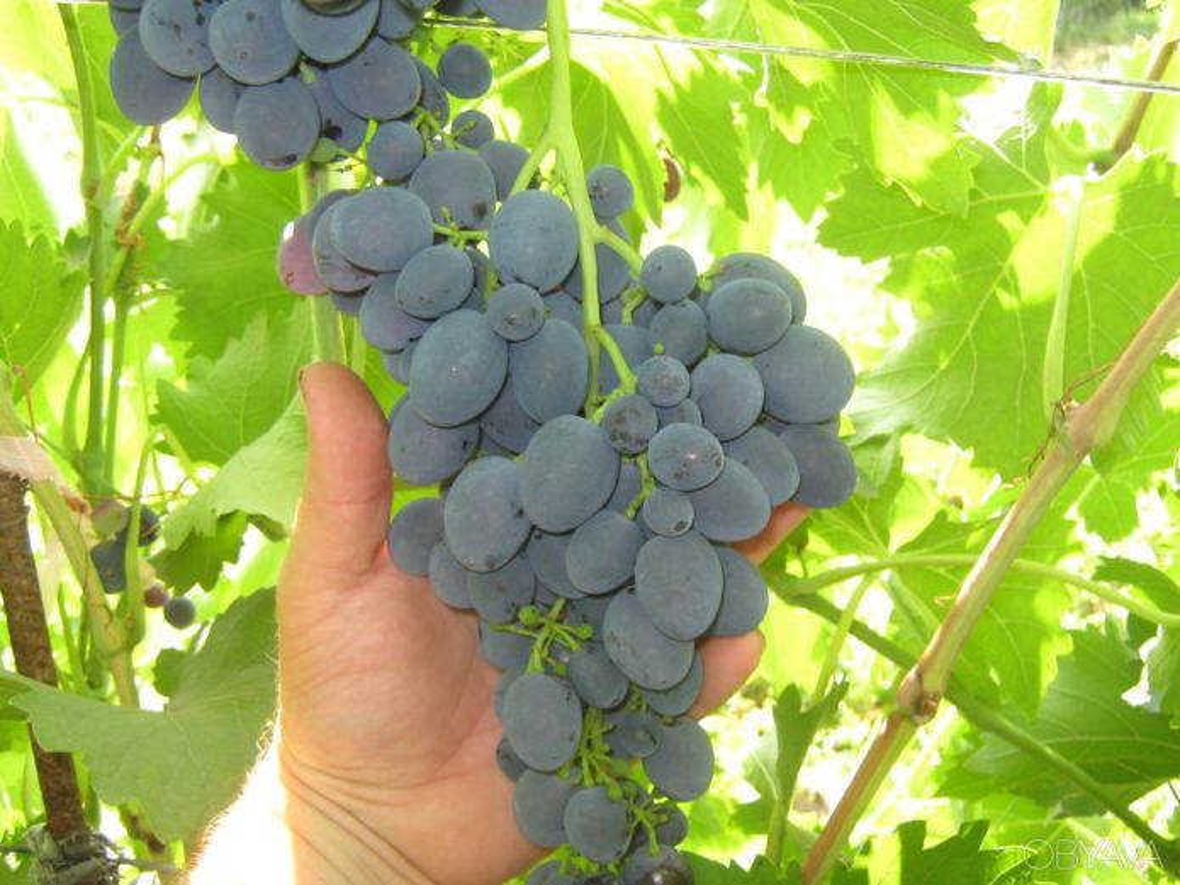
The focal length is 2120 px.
**Question:** Estimate the camera's range to the single round grape at pixel [484, 515]. (in inches) Format: JSON
**Answer:** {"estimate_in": 22.9}

**Question:** Tell me the distance from the viewpoint to the spot at pixel [561, 400]. (in inches) Format: JSON
**Answer:** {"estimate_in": 22.9}

**Question:** closer one? the spot at pixel [399, 755] / the spot at pixel [771, 362]
Format: JSON
**Answer:** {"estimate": "spot at pixel [771, 362]"}

**Question:** From where this photo was taken, how far away is the spot at pixel [134, 85] (inches)? Format: JSON
**Answer:** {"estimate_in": 24.7}

**Question:** how far apart the single round grape at pixel [484, 515] and the spot at pixel [399, 755]
(in inches) Format: JSON
**Answer:** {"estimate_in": 6.7}

**Question:** How far does the spot at pixel [561, 400] sit from the spot at pixel [771, 362] (inches)? Format: JSON
**Answer:** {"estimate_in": 2.5}

